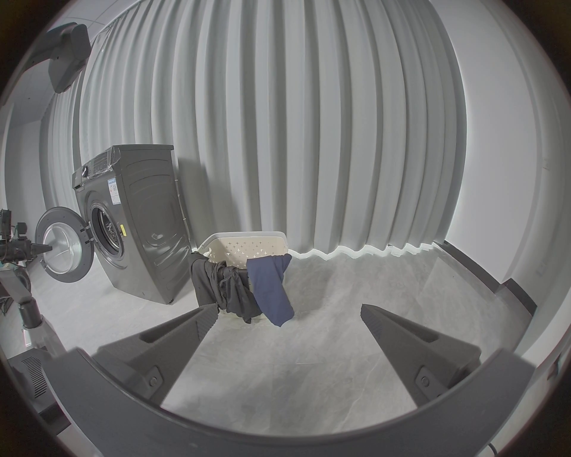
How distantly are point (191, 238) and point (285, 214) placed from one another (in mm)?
762

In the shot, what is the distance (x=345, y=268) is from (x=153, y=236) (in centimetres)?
117.4

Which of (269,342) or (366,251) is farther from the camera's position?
(366,251)

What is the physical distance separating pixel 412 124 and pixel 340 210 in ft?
2.63

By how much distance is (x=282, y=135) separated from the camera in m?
0.86

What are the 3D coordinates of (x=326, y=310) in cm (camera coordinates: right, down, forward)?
(21.0, 41.7, 71.1)

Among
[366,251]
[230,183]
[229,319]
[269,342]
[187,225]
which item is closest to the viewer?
[269,342]

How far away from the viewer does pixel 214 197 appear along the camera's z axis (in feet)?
3.23

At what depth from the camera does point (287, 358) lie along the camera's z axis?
496 mm

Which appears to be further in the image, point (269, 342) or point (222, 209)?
point (222, 209)

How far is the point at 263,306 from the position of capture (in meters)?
0.52

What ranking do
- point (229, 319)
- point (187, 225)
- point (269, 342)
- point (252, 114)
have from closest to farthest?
point (269, 342)
point (229, 319)
point (252, 114)
point (187, 225)

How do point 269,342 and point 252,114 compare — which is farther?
point 252,114

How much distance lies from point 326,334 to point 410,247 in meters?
1.16

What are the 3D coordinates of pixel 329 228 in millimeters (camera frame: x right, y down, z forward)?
(312, 2, 1065)

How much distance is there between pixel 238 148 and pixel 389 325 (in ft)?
3.35

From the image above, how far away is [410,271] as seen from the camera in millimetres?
908

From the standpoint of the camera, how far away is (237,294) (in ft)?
1.69

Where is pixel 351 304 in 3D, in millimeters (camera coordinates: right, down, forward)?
(350, 405, 726)

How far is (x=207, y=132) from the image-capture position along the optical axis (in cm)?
80.1

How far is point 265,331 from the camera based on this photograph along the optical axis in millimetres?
614

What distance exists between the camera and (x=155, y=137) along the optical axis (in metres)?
0.80

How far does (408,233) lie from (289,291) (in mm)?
1072
